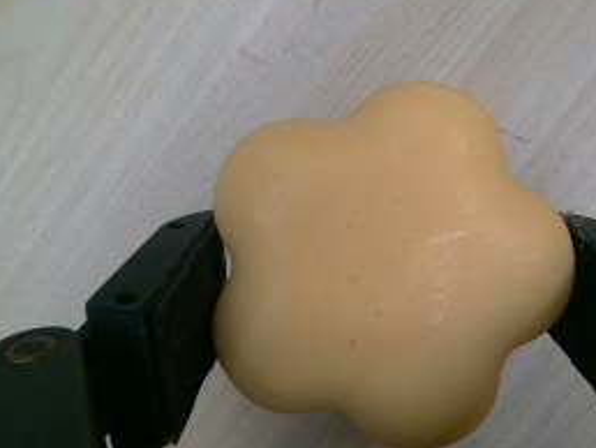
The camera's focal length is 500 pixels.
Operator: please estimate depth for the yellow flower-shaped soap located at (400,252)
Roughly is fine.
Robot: 8 cm
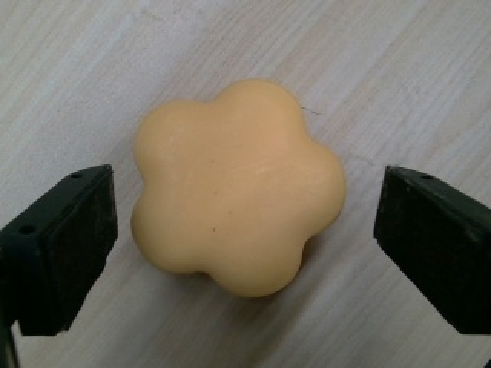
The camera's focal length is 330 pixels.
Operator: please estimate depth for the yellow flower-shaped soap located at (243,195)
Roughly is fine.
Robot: 9 cm
